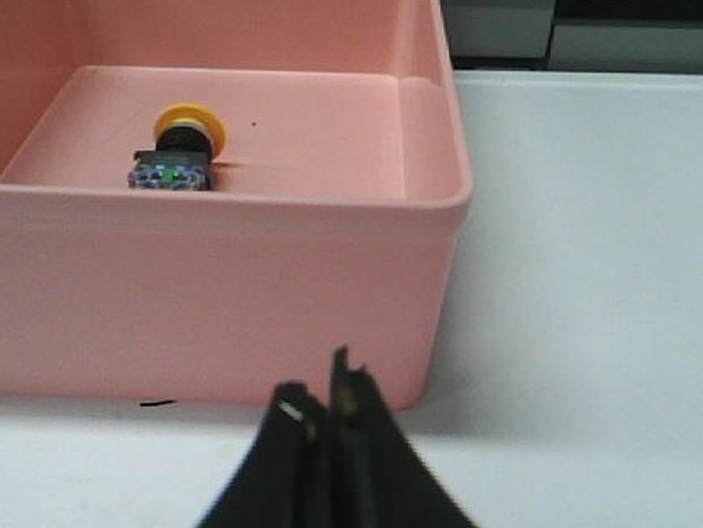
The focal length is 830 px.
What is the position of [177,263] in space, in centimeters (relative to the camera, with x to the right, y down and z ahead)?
(-5.7, 0.0, 27.2)

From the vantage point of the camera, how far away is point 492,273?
1.299 feet

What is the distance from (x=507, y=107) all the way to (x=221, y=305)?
1.011ft

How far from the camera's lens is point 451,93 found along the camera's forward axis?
31.2 centimetres

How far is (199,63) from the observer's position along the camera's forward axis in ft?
1.819

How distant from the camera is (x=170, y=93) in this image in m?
0.526

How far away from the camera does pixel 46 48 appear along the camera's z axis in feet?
1.639

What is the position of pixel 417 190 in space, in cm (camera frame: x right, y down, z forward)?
(3.0, -3.4, 38.5)

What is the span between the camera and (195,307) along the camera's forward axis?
0.935ft

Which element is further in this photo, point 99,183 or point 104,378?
point 99,183

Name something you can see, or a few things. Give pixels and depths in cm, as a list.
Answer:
- button [178, 153]: 40.8 cm

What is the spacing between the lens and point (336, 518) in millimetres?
102

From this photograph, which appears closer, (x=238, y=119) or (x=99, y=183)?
(x=99, y=183)

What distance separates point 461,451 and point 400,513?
0.775ft

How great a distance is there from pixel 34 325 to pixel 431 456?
149 mm

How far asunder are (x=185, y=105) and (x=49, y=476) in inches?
8.20

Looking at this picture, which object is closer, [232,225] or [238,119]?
[232,225]

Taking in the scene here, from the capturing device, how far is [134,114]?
50.4cm
